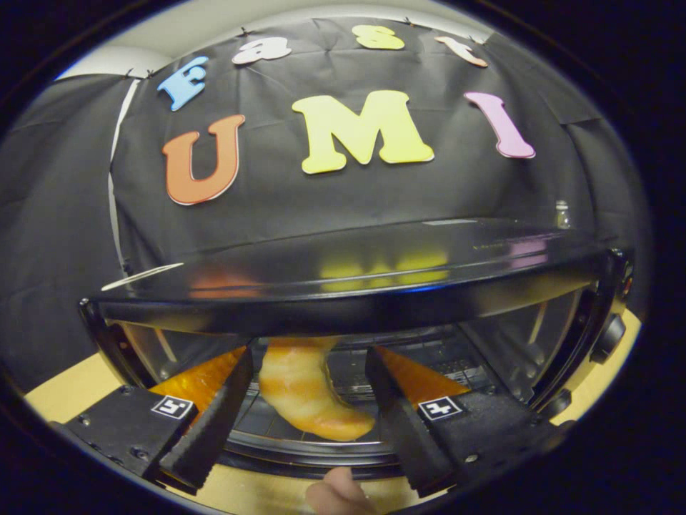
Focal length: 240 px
viewer distance to the surface at (174, 187) = 56 cm
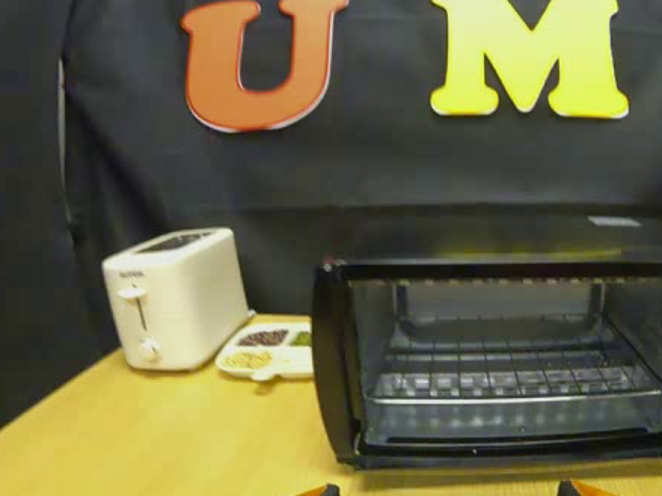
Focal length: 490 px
viewer distance to the table at pixel (131, 457) = 40 cm
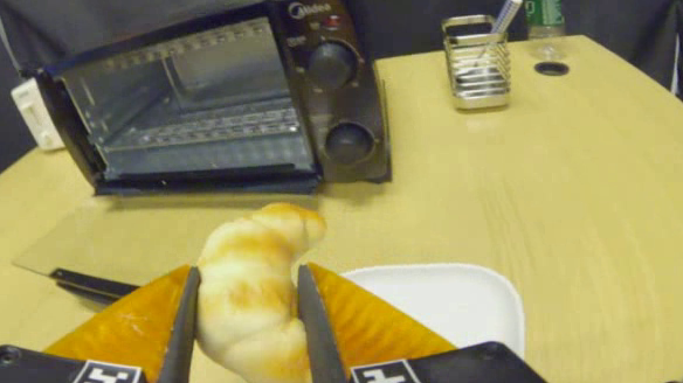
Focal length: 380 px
viewer distance to the croissant at pixel (253, 292) = 12 cm
